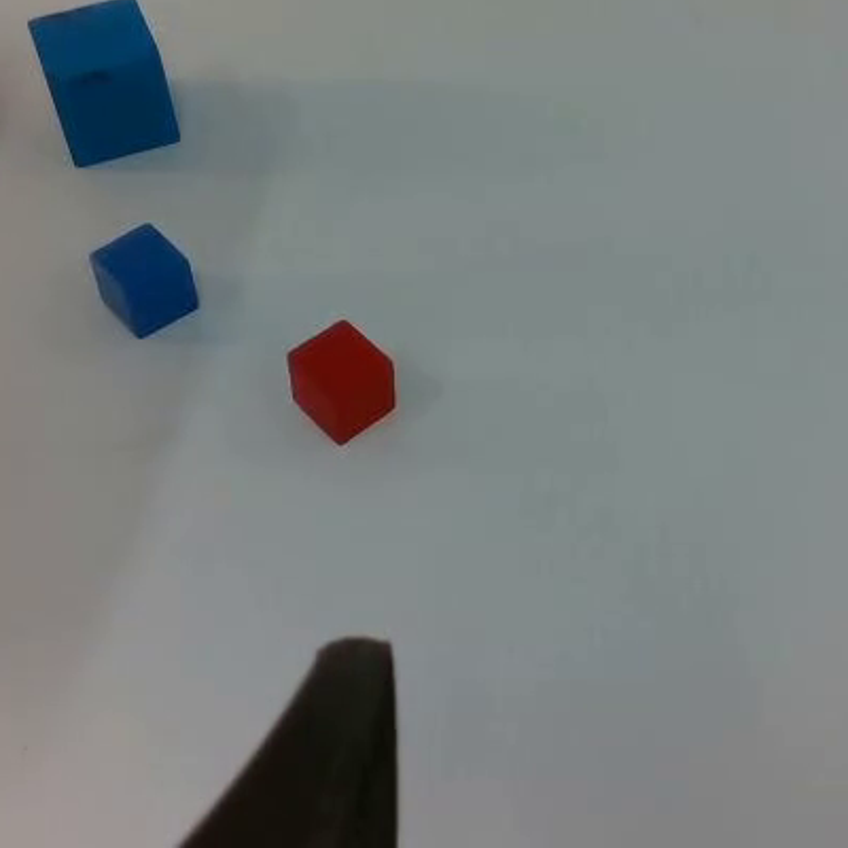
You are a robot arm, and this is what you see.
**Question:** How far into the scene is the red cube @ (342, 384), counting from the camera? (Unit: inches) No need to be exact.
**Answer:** around 19 in

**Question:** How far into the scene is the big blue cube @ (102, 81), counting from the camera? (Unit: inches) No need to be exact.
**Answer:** around 22 in

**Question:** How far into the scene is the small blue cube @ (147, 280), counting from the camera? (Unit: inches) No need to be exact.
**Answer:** around 20 in

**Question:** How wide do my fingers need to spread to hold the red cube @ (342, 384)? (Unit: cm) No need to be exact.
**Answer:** around 4 cm

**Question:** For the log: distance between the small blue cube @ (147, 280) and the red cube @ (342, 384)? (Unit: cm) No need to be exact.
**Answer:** around 10 cm

